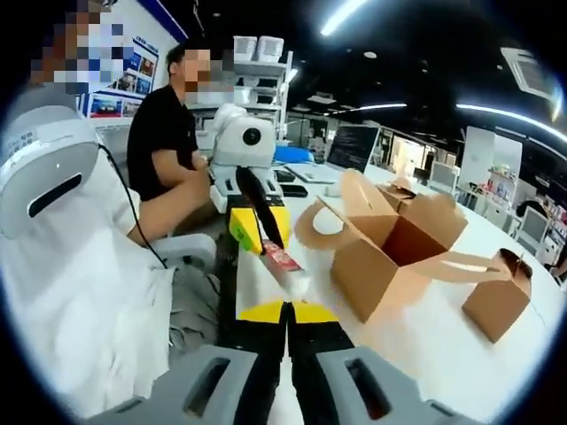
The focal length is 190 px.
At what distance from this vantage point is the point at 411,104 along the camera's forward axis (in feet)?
10.937

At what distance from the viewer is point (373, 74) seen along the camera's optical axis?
271.8 centimetres

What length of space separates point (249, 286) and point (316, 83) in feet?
16.857

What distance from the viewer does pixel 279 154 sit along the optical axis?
1.148m

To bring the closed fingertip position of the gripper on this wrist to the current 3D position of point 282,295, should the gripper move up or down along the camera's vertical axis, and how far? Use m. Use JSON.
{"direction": "down", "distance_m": 0.035}

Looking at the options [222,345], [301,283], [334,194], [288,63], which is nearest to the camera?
[222,345]

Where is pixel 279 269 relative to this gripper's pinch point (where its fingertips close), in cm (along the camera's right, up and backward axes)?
(-1.6, 1.5, -0.2)

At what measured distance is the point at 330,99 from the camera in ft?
15.328

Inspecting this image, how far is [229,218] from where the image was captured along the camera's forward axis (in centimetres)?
17.6

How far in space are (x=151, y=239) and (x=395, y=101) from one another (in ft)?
17.666

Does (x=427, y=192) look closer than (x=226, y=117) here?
No

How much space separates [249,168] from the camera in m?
0.236

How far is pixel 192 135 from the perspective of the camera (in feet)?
2.553

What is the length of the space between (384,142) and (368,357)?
247.12 inches

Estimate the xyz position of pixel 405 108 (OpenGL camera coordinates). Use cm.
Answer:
(321.8, 285.8, -372.0)

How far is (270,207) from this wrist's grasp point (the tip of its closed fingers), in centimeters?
9.2

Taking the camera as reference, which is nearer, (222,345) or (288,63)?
(222,345)

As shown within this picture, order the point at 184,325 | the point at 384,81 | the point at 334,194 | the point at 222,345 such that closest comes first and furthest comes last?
the point at 222,345 → the point at 184,325 → the point at 334,194 → the point at 384,81

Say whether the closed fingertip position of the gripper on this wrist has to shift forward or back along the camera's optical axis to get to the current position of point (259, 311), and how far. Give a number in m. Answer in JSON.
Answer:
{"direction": "back", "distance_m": 0.035}

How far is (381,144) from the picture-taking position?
16.682 feet

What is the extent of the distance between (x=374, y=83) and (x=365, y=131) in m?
3.848

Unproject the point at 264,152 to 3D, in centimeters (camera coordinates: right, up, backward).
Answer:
(-2.8, 7.8, -22.9)

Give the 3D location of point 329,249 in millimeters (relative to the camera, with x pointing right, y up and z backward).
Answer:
(29, -24, -123)

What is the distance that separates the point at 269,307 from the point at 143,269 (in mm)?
214

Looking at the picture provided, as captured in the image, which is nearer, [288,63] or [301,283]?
[301,283]

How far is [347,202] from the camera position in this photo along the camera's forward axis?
22.4 cm

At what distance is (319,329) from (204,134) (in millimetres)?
2243
